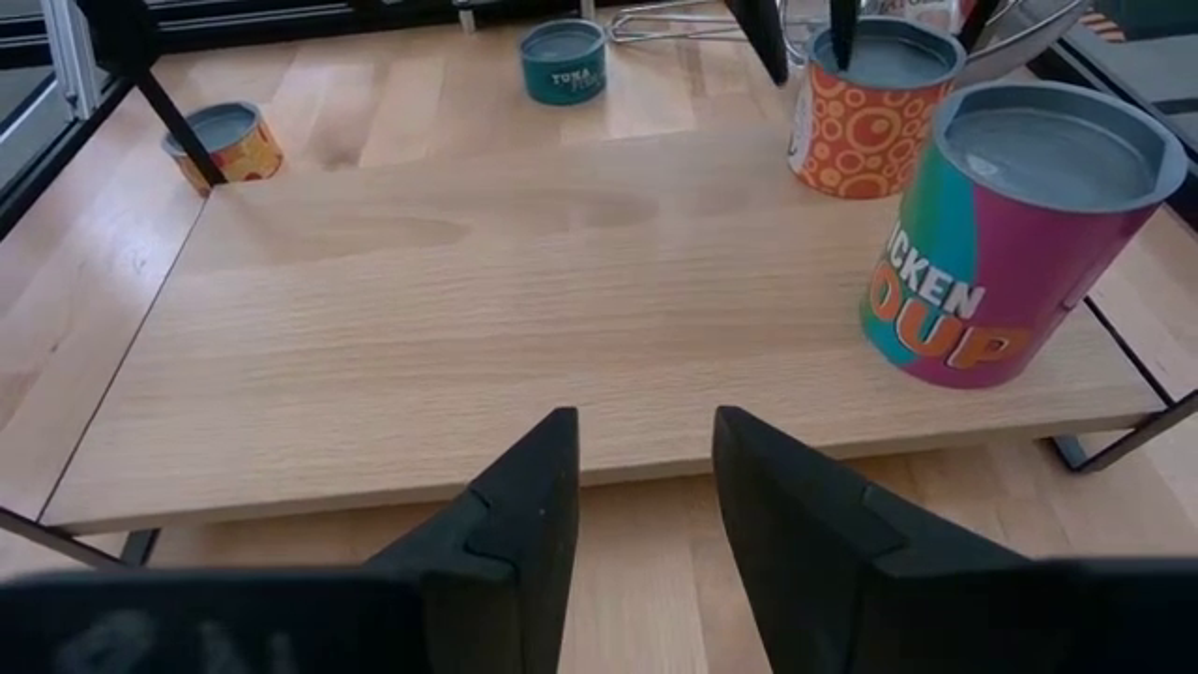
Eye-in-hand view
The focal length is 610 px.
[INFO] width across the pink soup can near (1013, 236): 3 inches
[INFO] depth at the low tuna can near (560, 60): 17 inches
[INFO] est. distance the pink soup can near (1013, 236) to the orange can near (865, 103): 4 inches
